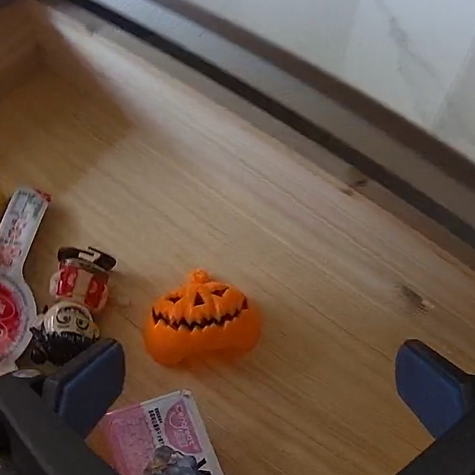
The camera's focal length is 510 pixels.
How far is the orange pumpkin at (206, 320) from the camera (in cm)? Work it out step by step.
Actual size ~ 5.1 cm
Opposite edges: (156, 360), (243, 293)
Size in pixels = sqrt((243 - 156)**2 + (360 - 293)**2) = 110 px
Distance = focal length * actual size / size in pixels = 510 * 5.1 / 110 = 23.6 cm
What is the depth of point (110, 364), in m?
0.122
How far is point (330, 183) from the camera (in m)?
0.239
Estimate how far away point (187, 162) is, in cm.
30.5
